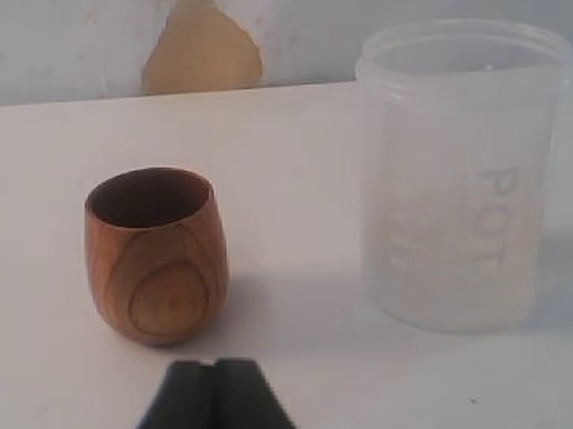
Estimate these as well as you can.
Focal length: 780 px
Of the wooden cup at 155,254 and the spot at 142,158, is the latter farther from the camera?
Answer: yes
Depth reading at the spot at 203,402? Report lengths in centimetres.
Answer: 9.9 centimeters
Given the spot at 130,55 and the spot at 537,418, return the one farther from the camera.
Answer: the spot at 130,55
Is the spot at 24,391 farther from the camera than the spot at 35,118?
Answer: no
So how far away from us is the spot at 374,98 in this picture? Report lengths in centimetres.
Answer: 37.8 centimeters
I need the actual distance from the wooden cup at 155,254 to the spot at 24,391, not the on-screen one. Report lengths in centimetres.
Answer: 9.5 centimeters
